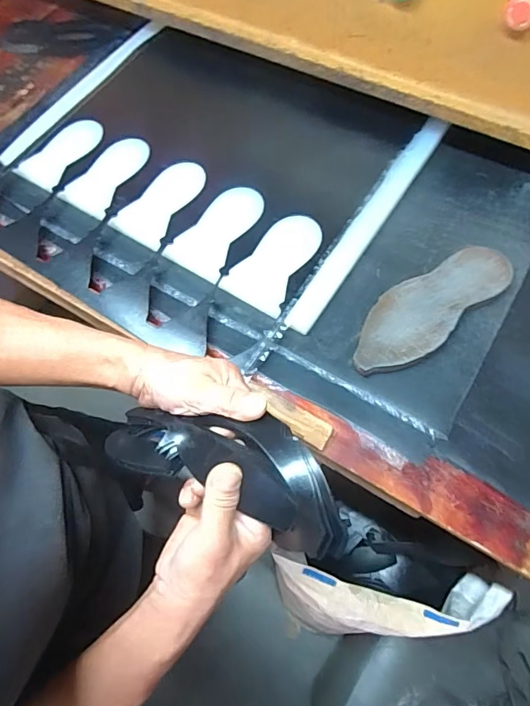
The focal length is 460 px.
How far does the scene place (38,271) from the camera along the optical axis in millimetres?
657

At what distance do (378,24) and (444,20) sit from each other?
0.09 metres

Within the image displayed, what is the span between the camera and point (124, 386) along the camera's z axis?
0.41 metres

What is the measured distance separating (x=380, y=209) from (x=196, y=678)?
4.106 feet

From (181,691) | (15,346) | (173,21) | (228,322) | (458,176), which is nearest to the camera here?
(15,346)

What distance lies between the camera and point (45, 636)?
29.8cm

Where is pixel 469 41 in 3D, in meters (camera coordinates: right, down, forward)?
(0.257, -0.392, 0.574)

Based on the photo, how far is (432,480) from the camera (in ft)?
1.75

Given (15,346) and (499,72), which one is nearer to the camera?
(15,346)

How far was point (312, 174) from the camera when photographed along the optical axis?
716mm

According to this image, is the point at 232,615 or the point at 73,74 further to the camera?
the point at 232,615

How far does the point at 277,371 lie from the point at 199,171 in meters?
0.36

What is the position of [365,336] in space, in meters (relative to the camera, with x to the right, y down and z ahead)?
(0.129, -0.021, 0.586)

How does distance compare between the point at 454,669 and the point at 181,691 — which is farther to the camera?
the point at 181,691

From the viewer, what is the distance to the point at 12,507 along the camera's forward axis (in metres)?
0.33

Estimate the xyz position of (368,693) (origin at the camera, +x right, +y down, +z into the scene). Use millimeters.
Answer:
(226, 749, 1002)

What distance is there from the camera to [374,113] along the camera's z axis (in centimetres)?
70.0

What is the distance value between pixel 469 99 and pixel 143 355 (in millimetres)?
575

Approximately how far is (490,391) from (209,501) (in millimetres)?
397

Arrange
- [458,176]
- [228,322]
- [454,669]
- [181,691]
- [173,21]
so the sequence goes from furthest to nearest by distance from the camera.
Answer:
1. [181,691]
2. [454,669]
3. [173,21]
4. [458,176]
5. [228,322]

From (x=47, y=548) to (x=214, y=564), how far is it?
12.3 centimetres

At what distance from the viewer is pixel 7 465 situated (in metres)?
0.35

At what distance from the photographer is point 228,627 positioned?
1.24 metres
